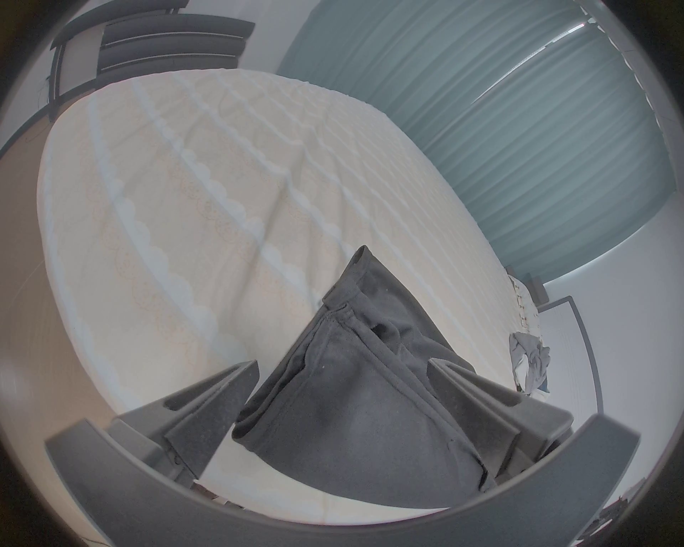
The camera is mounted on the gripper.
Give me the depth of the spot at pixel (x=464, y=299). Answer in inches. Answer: 14.0
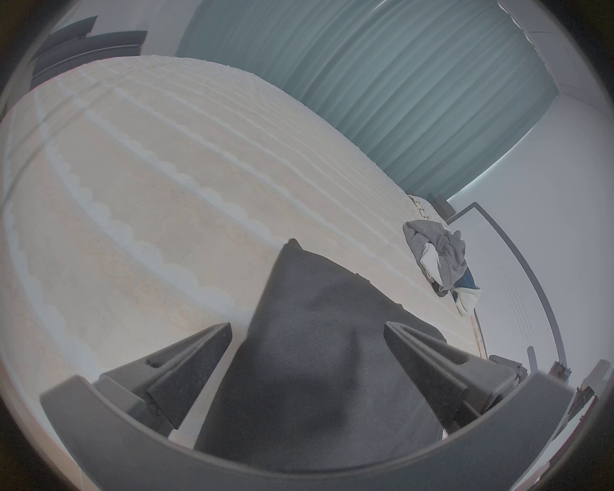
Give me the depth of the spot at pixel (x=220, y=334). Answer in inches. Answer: 3.1
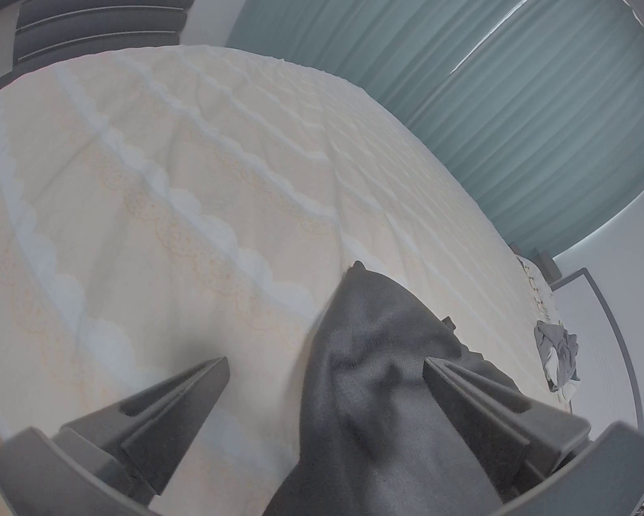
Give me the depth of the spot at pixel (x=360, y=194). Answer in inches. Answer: 8.8
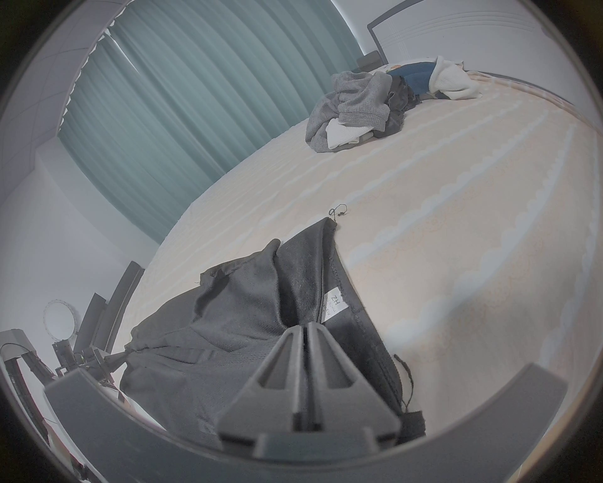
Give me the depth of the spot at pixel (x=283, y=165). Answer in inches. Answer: 16.8
